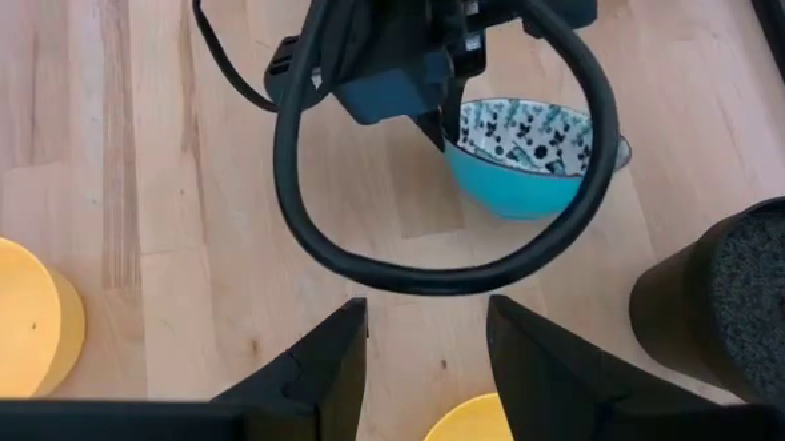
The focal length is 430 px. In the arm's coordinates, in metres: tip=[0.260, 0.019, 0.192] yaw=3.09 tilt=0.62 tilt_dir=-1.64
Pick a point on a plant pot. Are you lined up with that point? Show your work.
Plant pot: pixel (716, 328)
Where the gripper would land if lowered straight down: (394, 340)
Gap right in the image ≈ 0.168 m
Gap up in the image ≈ 0.004 m
Image right, in the arm's axes = (cos(yaw), sin(yaw)) = (cos(3.09), sin(3.09)) = (-0.999, 0.052)
Image up, in the arm's axes = (-sin(yaw), cos(yaw)) = (-0.052, -0.999)
Move = gap right × image right + gap up × image up = 0.168 × (-0.999, 0.052) + 0.004 × (-0.052, -0.999) = (-0.168, 0.005) m
Target = tip + move = (0.260, 0.019) + (-0.168, 0.005) = (0.092, 0.024) m
Length of the move = √((-0.168)² + 0.005²) = 0.168 m
Lined up (within 0.02 m)? 0.168 ≥ 0.02, so no
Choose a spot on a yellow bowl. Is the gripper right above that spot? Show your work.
Yellow bowl: pixel (16, 303)
Where the gripper would land if lowered straight down: (394, 340)
Gap right in the image ≈ -0.257 m
Gap up in the image ≈ 0.023 m
Image right, in the arm's axes = (cos(yaw), sin(yaw)) = (cos(3.09), sin(3.09)) = (-0.999, 0.052)
Image up, in the arm's axes = (-sin(yaw), cos(yaw)) = (-0.052, -0.999)
Move = gap right × image right + gap up × image up = -0.257 × (-0.999, 0.052) + 0.023 × (-0.052, -0.999) = (0.256, -0.036) m
Target = tip + move = (0.260, 0.019) + (0.256, -0.036) = (0.516, -0.017) m
Length of the move = √(0.256² + (-0.036)²) = 0.259 m
Lined up (within 0.02 m)? 0.259 ≥ 0.02, so no
